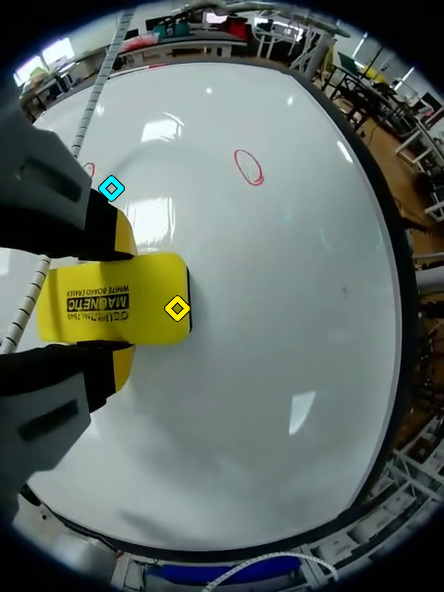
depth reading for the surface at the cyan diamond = 12.8 cm
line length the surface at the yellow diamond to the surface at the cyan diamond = 12.7 cm
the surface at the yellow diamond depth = 9.4 cm
